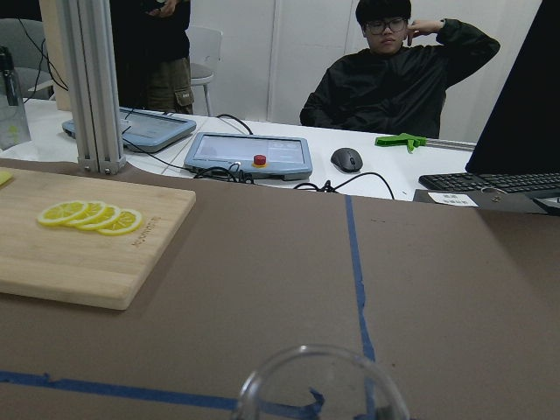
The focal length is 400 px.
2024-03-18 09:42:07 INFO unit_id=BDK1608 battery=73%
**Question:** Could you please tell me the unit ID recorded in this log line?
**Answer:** The unit ID recorded in the log line is BDK1608.

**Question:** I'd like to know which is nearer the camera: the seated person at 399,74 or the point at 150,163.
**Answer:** the point at 150,163

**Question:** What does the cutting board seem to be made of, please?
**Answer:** Light-coloured wood.

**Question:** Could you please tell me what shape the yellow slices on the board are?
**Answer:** The yellow slices are round.

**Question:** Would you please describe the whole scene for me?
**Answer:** A brown work surface marked with blue tape holds a cutting board with lemon slices, and the rim of a clear, rounded object shows at the bottom edge. Behind it, a white table carries a computer mouse, a keyboard and blue-grey devices with cables. A person in dark clothes and glasses sits at the back with one arm raised, and another person stands partly in view on the left.

